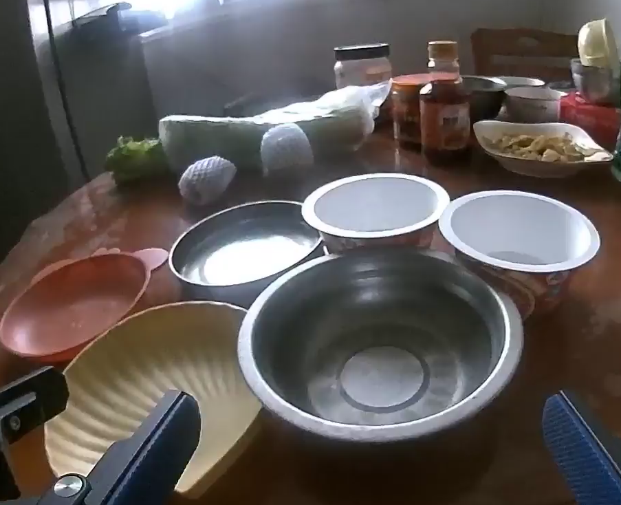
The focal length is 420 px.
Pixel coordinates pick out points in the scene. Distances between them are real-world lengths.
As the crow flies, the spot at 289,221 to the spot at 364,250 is 14.8 cm.
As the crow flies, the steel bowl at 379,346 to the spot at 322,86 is 136.6 cm.
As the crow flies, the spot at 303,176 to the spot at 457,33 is 120.7 cm.
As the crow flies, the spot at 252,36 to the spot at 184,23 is 26.6 cm.
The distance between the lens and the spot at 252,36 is 137.1 cm.
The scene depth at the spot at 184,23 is 134.6 cm.
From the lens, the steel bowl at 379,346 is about 25.4 cm away.
